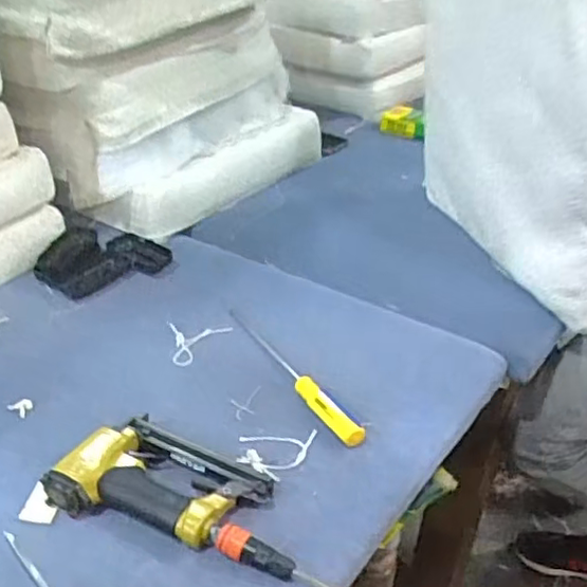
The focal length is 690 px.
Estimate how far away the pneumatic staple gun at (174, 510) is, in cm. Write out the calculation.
Edges: (43, 487), (295, 564)
Physical size ≈ 26.9 cm
Size in the image = √((295 − 43)² + (564 − 487)²) = 264 px
Depth = focal length × physical size / size in the image = 690 × 26.9 / 264 = 70.3 cm
